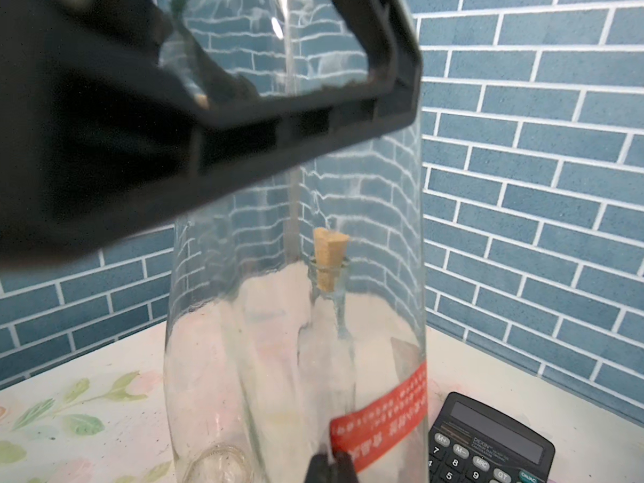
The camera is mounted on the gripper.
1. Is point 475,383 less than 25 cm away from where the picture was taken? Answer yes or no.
no
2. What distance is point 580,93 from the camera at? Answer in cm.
47.9
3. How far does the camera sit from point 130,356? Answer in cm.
52.7
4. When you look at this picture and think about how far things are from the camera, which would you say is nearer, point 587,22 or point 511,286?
point 587,22
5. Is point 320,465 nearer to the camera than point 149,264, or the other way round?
point 320,465
